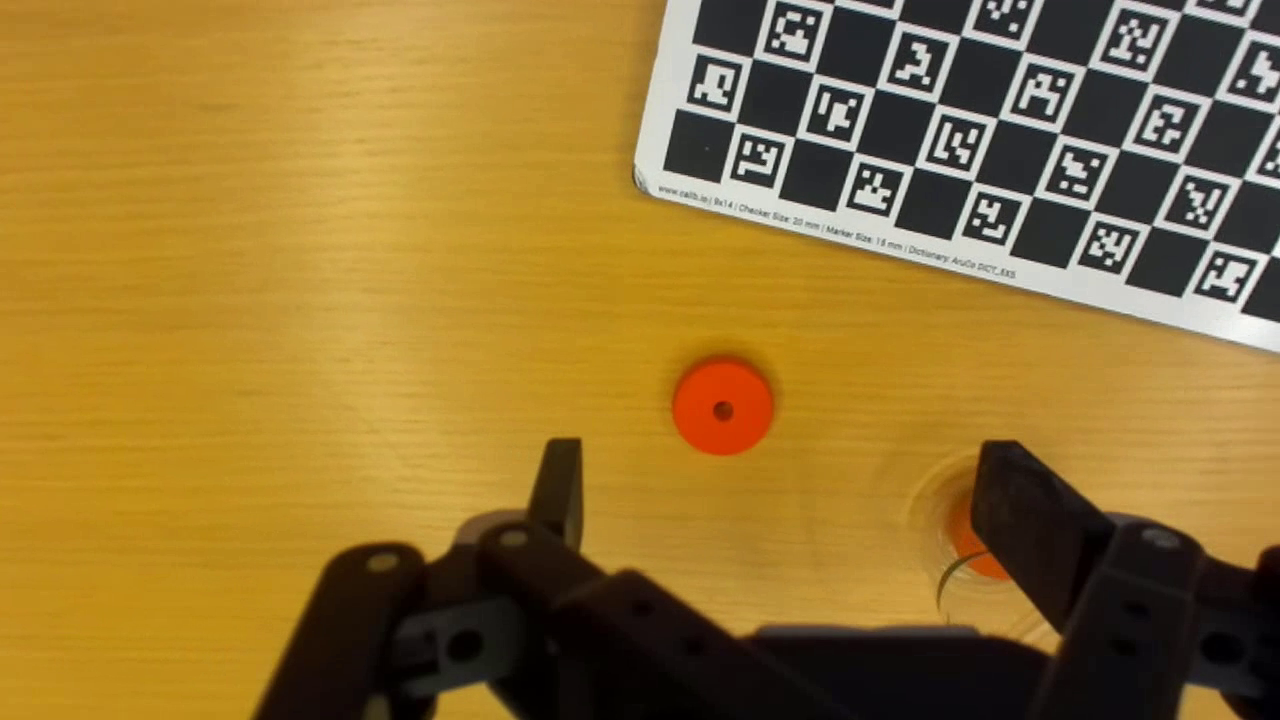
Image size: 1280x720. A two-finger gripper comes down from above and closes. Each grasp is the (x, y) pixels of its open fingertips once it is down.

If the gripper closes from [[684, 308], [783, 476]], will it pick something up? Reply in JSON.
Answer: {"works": true}

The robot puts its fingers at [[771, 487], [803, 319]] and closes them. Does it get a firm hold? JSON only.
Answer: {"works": false, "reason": "slips"}

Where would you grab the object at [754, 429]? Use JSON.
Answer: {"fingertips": [[644, 407], [801, 395]]}

